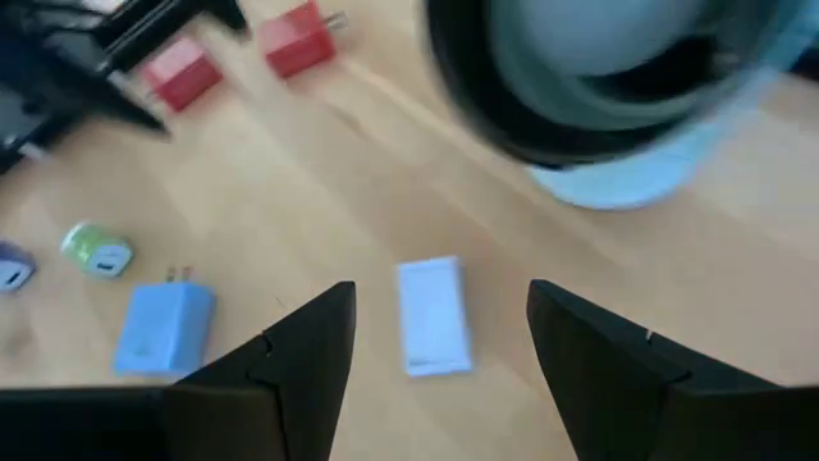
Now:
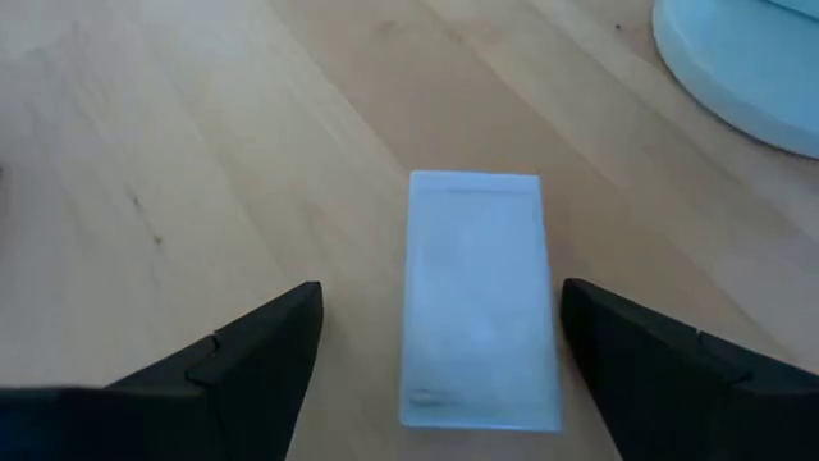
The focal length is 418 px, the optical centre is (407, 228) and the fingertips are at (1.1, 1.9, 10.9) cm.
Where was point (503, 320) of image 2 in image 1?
[442, 325]
